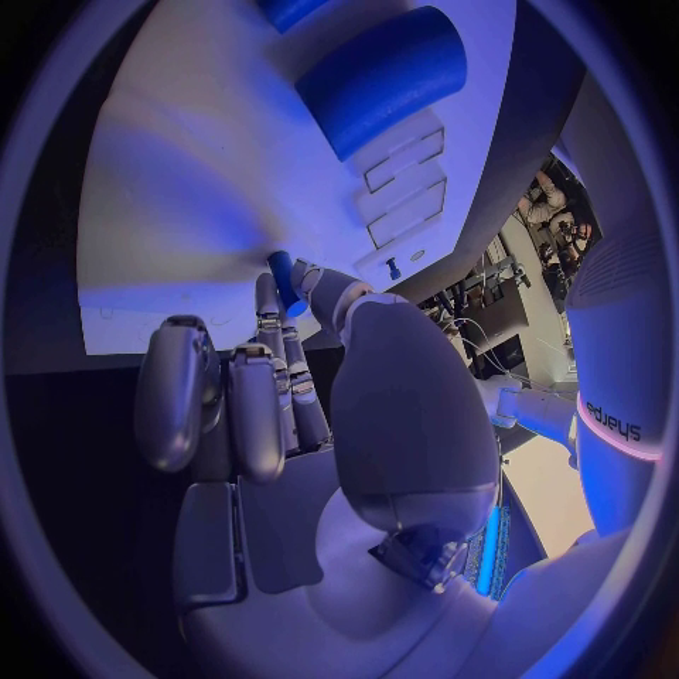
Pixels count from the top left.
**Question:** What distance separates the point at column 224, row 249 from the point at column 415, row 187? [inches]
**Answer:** 5.4 inches.

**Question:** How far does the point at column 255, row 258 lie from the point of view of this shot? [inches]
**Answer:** 5.4 inches.

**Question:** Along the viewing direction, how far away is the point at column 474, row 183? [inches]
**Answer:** 5.5 inches.

